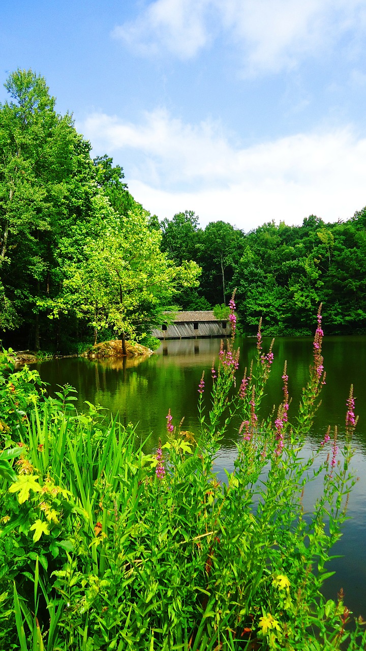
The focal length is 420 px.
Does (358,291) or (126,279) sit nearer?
(126,279)

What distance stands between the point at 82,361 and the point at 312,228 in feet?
171

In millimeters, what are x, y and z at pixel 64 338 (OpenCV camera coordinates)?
(-7404, 809, 26109)

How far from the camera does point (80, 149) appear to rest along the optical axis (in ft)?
95.8

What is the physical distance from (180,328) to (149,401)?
37956 mm

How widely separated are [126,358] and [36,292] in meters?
7.18

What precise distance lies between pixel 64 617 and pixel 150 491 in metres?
1.13

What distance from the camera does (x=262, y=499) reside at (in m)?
4.76

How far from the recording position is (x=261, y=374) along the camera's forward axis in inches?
107

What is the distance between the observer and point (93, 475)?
3148mm

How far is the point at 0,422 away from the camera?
10.2ft

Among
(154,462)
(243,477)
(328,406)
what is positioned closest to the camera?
(243,477)

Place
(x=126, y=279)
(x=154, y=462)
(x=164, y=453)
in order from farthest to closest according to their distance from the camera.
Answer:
(x=126, y=279), (x=164, y=453), (x=154, y=462)

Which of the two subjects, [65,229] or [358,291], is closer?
[65,229]

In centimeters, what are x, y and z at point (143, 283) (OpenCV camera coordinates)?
(-219, -233, 2297)

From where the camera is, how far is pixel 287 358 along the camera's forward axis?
20.2m

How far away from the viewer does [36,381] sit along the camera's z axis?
433 centimetres

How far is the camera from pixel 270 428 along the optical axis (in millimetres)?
2848

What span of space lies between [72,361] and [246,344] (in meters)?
15.3

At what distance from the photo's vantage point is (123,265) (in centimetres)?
2234

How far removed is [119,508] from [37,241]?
2292cm

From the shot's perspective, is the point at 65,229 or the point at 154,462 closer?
the point at 154,462

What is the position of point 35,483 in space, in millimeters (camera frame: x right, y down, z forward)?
(-692, 740, 1962)
